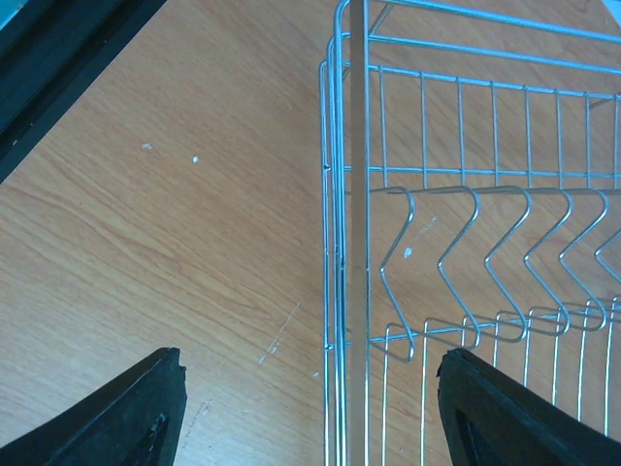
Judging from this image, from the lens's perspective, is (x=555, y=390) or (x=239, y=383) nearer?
(x=239, y=383)

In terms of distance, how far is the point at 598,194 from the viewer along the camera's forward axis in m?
0.328

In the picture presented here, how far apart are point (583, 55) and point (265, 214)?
12.13 inches

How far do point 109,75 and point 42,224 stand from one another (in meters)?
0.091

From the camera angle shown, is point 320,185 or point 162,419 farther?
point 320,185

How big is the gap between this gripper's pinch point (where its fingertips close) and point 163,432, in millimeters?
36

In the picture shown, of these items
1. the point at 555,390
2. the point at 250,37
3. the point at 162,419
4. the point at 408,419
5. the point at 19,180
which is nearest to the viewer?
the point at 162,419

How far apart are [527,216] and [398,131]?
13.4 centimetres

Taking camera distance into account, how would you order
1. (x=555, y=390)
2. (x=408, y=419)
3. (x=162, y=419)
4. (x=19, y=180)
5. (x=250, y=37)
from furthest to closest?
1. (x=555, y=390)
2. (x=408, y=419)
3. (x=250, y=37)
4. (x=19, y=180)
5. (x=162, y=419)

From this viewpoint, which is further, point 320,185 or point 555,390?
point 555,390

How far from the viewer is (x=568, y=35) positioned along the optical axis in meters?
0.316

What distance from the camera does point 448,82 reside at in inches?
11.10

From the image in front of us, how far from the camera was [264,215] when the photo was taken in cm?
24.4

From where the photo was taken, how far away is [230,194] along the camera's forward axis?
23.7 cm

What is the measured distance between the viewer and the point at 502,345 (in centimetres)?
31.0

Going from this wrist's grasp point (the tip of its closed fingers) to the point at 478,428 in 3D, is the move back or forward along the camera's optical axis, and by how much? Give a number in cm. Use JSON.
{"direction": "back", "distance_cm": 2.1}

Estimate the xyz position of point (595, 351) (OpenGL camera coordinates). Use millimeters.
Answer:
(263, -108, -343)

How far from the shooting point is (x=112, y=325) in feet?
0.717

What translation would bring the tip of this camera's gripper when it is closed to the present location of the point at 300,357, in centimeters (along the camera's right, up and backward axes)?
(-0.6, -4.8, -16.0)

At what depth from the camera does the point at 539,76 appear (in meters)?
0.308

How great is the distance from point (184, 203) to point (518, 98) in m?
0.271

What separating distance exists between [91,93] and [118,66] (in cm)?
2.2

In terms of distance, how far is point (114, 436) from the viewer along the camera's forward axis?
6.3 cm

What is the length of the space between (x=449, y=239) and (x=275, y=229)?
13.6cm

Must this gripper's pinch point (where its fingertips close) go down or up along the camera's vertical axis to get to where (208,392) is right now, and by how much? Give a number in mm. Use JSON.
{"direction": "down", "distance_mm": 65}

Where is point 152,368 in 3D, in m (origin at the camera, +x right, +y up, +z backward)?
(-0.032, -0.028, -0.078)

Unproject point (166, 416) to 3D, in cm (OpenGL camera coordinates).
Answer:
(-3.1, -4.1, -8.4)
